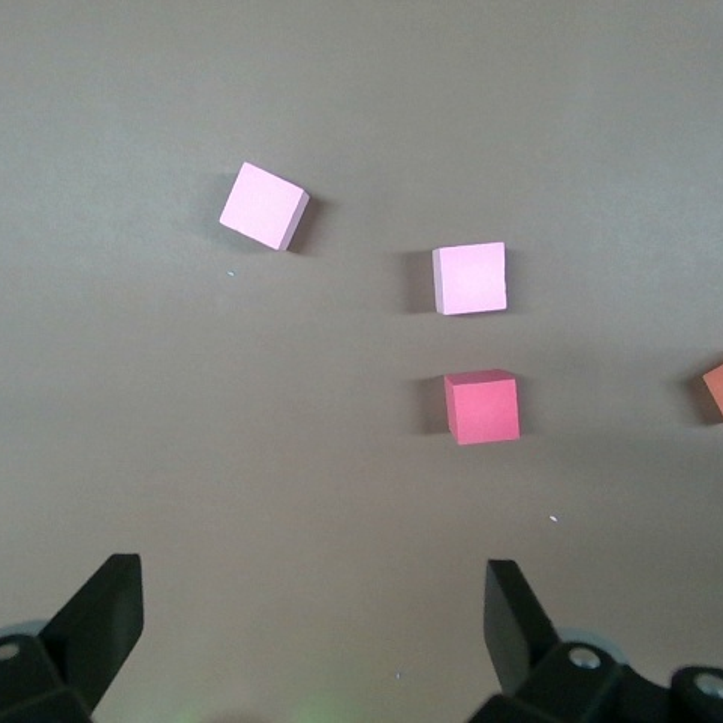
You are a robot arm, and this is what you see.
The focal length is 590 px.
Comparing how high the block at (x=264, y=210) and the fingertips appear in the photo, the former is higher.
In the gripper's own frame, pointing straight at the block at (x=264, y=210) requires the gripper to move up.
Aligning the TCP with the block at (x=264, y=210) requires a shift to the left.
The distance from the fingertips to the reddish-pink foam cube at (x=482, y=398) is 42.0 cm.
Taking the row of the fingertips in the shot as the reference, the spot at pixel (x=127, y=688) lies below it.
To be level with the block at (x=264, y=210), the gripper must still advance 38.4 cm.
